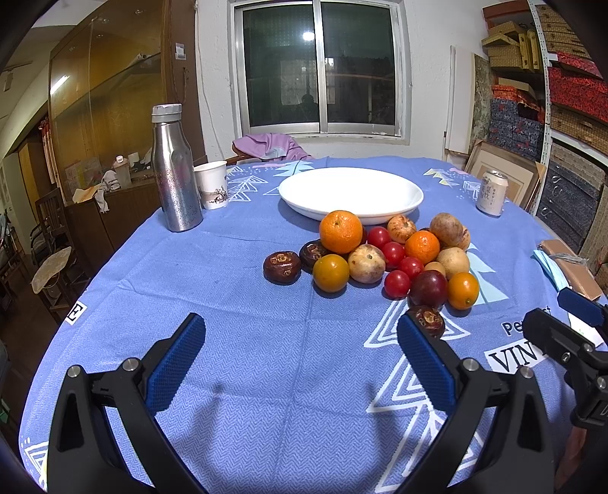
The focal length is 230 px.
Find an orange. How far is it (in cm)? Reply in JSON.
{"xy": [341, 228], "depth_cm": 23.4}
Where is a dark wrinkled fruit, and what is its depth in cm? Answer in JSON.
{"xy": [281, 266], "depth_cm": 24.5}
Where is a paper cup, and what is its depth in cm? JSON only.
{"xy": [212, 181], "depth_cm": 39.8}
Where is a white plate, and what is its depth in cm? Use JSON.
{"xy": [372, 194], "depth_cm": 43.0}
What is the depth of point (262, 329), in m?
0.198
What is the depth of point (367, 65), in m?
1.165
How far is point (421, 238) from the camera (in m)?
0.237
